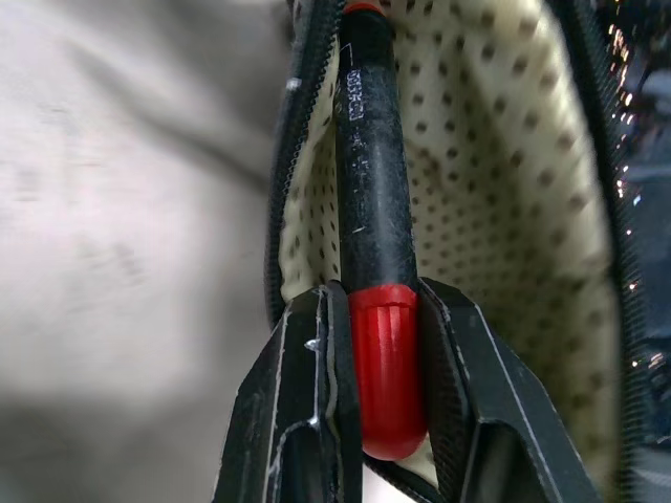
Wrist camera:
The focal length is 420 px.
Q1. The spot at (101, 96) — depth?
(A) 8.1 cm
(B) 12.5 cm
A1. (B)

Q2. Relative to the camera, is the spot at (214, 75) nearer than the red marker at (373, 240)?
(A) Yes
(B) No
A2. (B)

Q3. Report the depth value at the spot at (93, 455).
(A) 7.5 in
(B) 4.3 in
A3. (B)

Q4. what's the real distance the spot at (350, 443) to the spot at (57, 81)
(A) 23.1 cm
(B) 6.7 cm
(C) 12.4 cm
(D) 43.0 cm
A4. (C)

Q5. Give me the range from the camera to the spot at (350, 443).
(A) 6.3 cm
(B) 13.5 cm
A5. (A)

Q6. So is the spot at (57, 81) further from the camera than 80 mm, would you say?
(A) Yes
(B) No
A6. (A)

